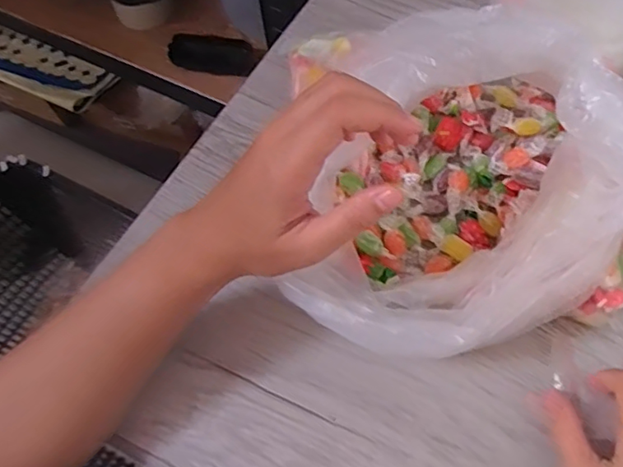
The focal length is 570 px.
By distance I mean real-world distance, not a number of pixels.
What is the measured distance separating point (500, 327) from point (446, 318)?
0.099 feet

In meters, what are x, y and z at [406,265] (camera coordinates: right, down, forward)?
(0.066, 0.020, 0.379)

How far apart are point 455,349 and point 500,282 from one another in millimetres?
45

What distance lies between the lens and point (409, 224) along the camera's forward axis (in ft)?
1.264

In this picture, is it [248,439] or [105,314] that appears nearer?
[105,314]

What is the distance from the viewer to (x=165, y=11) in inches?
33.65

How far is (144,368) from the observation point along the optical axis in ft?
1.061

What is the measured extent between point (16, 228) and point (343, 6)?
806mm

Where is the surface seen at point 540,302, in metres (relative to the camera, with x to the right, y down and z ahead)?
(0.130, 0.038, 0.313)

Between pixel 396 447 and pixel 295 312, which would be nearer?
pixel 396 447

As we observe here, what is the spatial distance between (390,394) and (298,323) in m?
0.071

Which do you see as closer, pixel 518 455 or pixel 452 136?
pixel 518 455

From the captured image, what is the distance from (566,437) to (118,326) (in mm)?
246

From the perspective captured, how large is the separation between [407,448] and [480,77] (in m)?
0.220

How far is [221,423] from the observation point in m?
0.356

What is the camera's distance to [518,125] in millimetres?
387

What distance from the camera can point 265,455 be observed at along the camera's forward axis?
1.138 ft

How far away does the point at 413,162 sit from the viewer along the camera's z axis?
0.399 meters

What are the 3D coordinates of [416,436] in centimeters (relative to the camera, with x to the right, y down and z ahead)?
(6.3, 11.6, 33.9)

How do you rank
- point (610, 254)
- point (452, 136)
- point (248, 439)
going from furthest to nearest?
point (452, 136), point (248, 439), point (610, 254)

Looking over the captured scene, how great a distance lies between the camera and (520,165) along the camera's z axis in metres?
0.379

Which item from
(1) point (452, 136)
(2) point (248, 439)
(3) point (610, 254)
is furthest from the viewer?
(1) point (452, 136)

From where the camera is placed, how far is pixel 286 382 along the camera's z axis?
0.360m
